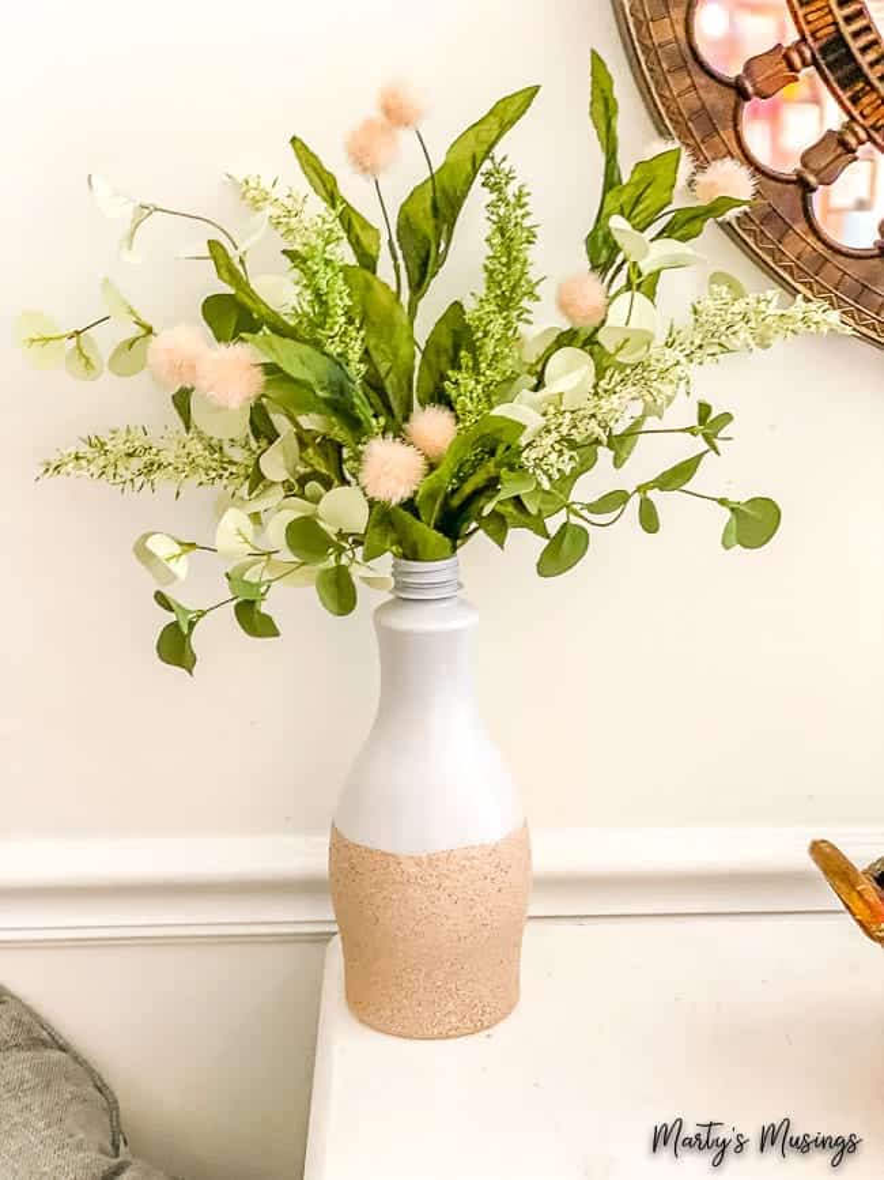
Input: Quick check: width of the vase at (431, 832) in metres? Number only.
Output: 0.110
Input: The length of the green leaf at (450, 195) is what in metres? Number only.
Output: 0.145
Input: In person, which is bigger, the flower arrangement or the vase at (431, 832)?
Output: flower arrangement
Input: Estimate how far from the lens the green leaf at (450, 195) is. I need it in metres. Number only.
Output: 1.088
